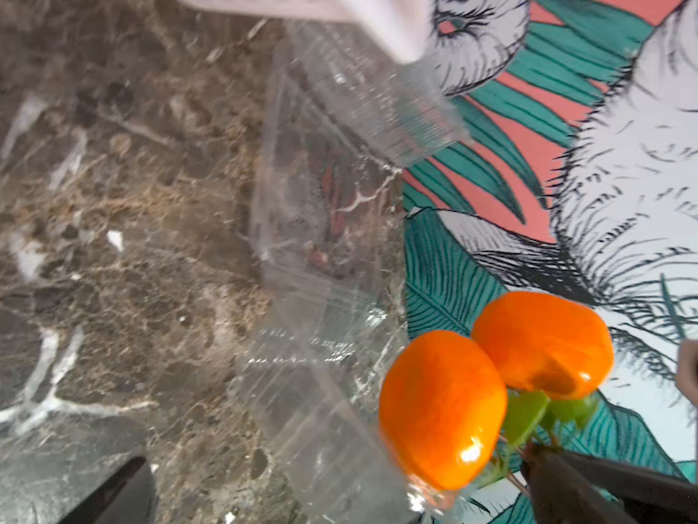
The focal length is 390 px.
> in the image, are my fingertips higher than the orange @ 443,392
No.
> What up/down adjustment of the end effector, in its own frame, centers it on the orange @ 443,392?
Down by 0.030 m.
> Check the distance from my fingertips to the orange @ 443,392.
0.076 m.
